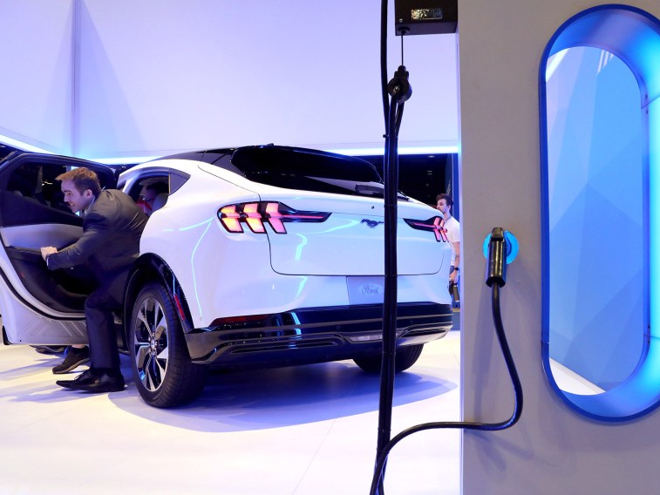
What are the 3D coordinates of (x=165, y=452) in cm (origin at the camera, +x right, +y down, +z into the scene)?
(-67, 84, 252)

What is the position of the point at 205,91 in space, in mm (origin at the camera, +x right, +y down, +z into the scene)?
(-1734, -2176, 8609)

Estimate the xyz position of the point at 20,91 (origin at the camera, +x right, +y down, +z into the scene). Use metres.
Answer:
(-4.12, -2.09, 8.23)

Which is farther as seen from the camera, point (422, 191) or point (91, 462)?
point (422, 191)

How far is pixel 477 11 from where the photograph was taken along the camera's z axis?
1539 mm

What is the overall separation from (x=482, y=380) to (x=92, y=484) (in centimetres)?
140

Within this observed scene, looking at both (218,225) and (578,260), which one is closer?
(218,225)

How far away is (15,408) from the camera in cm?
348

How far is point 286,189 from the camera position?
10.1 feet

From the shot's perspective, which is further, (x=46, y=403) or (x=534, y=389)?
(x=46, y=403)

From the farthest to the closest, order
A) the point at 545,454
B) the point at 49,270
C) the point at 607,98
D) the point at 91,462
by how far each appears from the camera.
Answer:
the point at 49,270 > the point at 607,98 > the point at 91,462 > the point at 545,454

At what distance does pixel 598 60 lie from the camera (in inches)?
148

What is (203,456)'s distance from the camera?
2.46 m

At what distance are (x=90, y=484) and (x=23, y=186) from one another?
2.96m

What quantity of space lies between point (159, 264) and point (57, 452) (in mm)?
1070

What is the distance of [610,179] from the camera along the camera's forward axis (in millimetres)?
3446

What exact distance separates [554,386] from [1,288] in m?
3.65

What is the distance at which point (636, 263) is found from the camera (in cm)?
306

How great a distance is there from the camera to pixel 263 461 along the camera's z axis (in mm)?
2365

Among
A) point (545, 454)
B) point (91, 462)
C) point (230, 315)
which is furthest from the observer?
point (230, 315)

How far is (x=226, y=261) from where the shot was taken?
2.87 m

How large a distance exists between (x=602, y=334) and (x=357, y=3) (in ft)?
20.2

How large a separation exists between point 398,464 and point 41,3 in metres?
8.71
